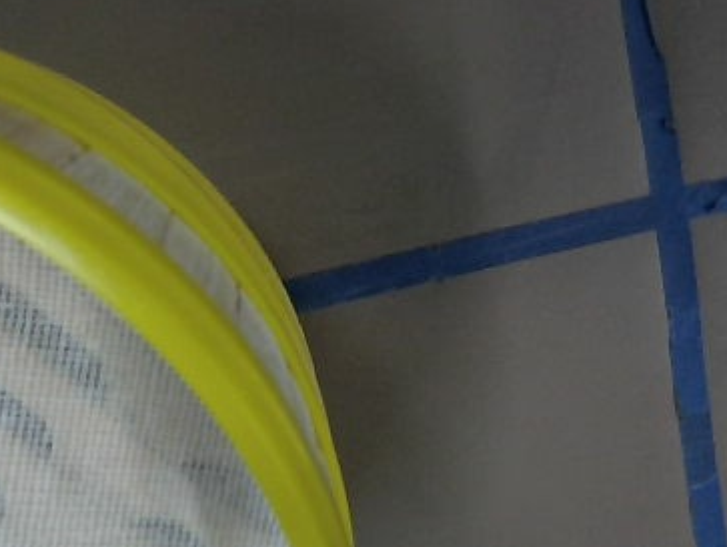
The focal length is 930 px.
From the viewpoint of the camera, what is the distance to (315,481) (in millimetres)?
135

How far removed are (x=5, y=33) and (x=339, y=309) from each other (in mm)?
112

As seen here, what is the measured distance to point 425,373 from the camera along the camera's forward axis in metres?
0.263

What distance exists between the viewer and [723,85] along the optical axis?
0.862 ft

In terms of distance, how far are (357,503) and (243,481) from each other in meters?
0.119

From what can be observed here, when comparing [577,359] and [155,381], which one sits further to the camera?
[577,359]

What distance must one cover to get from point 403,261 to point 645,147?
7.4 cm

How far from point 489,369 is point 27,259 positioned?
151 millimetres

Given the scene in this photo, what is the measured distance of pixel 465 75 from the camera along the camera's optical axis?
252 mm

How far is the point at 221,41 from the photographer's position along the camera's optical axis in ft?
0.796

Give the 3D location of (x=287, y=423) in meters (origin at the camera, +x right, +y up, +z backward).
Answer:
(-0.011, -0.022, -0.133)

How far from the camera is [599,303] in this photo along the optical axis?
0.267 meters

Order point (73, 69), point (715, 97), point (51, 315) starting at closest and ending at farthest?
1. point (51, 315)
2. point (73, 69)
3. point (715, 97)

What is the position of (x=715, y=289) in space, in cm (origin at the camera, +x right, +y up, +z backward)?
(10.1, -0.5, -27.1)

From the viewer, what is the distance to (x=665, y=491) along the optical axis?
279 millimetres

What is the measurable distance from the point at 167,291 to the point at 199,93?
0.130 metres

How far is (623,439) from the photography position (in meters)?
0.274

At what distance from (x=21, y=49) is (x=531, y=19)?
0.435 feet

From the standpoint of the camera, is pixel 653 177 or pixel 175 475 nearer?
pixel 175 475

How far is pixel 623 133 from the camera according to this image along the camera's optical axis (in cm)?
26.1

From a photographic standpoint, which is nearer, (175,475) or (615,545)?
(175,475)

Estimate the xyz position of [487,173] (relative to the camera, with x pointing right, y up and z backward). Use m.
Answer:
(0.034, 0.027, -0.257)

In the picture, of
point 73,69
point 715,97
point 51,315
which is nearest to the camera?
point 51,315
